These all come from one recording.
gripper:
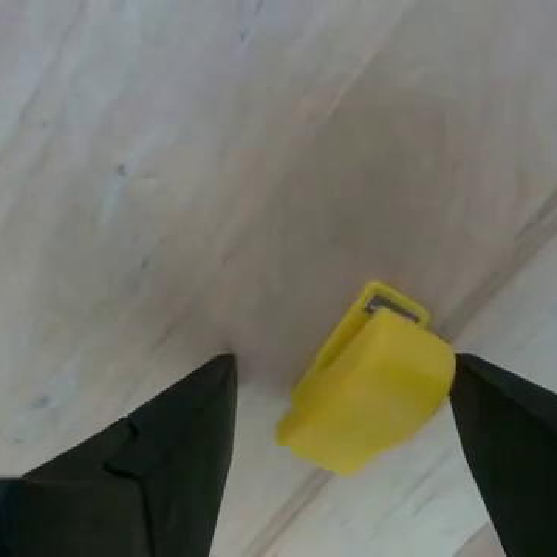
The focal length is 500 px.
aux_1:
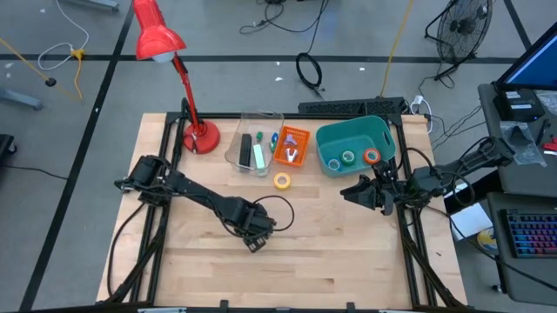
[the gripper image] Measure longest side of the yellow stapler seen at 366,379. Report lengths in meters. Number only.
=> 0.042
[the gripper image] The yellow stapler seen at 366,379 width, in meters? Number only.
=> 0.027
